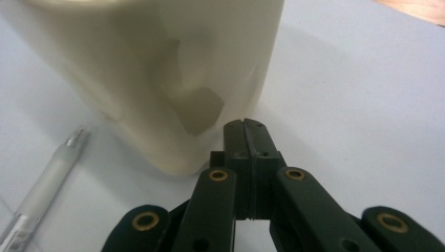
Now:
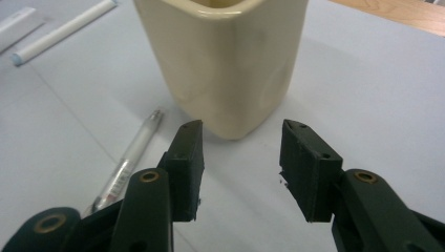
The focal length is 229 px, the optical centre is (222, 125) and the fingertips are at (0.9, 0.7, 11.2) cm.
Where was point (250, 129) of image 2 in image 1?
[206, 160]
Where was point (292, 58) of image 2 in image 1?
[264, 61]
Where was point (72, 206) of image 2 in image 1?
out of view
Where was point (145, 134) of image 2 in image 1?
[57, 171]
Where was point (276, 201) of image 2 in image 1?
out of view
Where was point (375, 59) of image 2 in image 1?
[365, 53]
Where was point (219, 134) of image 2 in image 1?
[163, 169]
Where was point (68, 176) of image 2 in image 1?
out of view
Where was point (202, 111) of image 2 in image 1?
[130, 139]
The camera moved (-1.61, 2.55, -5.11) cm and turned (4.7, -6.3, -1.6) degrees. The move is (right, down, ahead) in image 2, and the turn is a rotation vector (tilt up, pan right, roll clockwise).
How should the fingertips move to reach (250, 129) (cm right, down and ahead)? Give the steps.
Match in image 1: (206, 160)
Lens distortion: small
Without the rotation = (206, 160) rotated by (-4.7, 6.3, 1.6) degrees = (230, 179)
Shift in y = 179 - 129 = 50 px
Pixels from centre = 179 - 125 = 54 px
Depth = (focal length * move down - pixels from centre * move ahead) / shift = (229 * 2.55 - 54 * (-5.11)) / 50 = (583.95 - (-275.94)) / 50 = 859.89 / 50 = 17.2 cm
Right of the camera = (x - centre x) * depth / focal length = (250 - 222) * 17.2 / 229 = 2.1 cm
Down from the camera = (y - centre y) * depth / focal length = (129 - 125) * 17.2 / 229 = 0.3 cm
Offset = (right, down, depth) - fingertips = (2.1, 0.3, 17.2) - (0.9, 0.7, 11.2) = (1.2, -0.4, 6.0) cm
If I closed now, would that point be between the fingertips? no
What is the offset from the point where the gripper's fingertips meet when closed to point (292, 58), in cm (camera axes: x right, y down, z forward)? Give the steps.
Match in image 1: (264, 61)
Lens distortion: small
Without the rotation = (264, 61) rotated by (-4.7, 6.3, 1.6) degrees = (291, 81)
Shift in y = 81 - 58 = 23 px
Pixels from centre = 81 - 125 = -44 px
Depth = (focal length * move down - pixels from centre * move ahead) / shift = (229 * 2.55 - (-44) * (-5.11)) / 23 = (583.95 - 224.84) / 23 = 359.11 / 23 = 15.6 cm
Right of the camera = (x - centre x) * depth / focal length = (292 - 222) * 15.6 / 229 = 4.8 cm
Down from the camera = (y - centre y) * depth / focal length = (58 - 125) * 15.6 / 229 = -4.6 cm
Offset = (right, down, depth) - fingertips = (4.8, -4.6, 15.6) - (0.9, 0.7, 11.2) = (3.9, -5.3, 4.4) cm
If I closed now, would that point be between the fingertips? no
